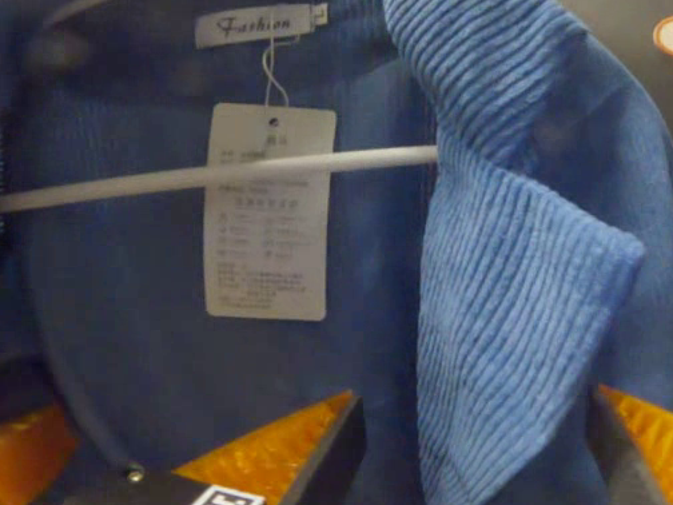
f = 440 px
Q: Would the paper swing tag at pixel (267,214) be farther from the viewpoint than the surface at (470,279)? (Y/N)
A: Y.
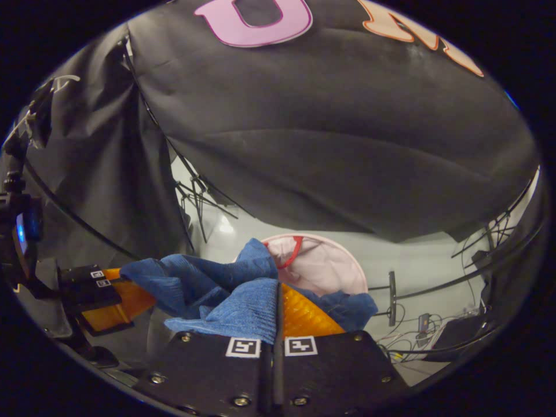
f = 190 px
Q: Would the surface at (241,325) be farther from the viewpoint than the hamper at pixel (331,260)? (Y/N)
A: N.
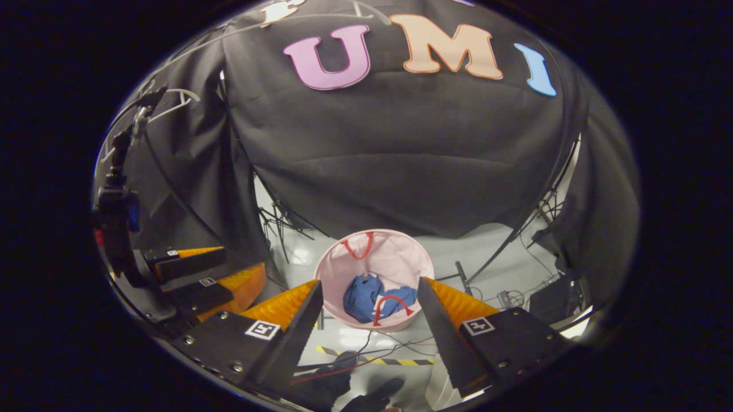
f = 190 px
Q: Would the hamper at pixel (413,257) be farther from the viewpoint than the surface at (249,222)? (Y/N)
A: N.
